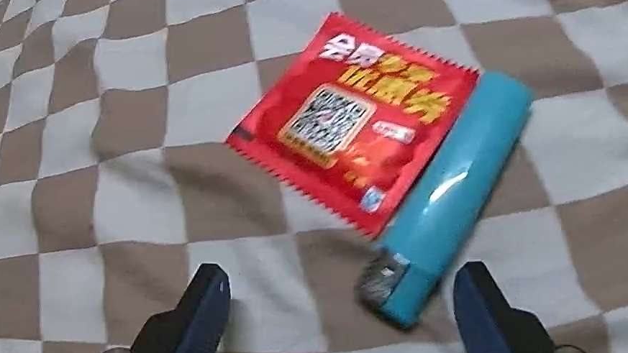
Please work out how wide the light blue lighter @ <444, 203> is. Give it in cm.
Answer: 1.9 cm
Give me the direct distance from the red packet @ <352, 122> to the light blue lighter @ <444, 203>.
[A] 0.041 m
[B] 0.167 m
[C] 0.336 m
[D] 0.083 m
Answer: [A]
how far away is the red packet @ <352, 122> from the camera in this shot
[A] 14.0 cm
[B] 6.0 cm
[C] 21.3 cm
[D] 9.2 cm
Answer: [A]
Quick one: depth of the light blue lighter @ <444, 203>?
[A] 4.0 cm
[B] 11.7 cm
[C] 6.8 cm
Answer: [B]
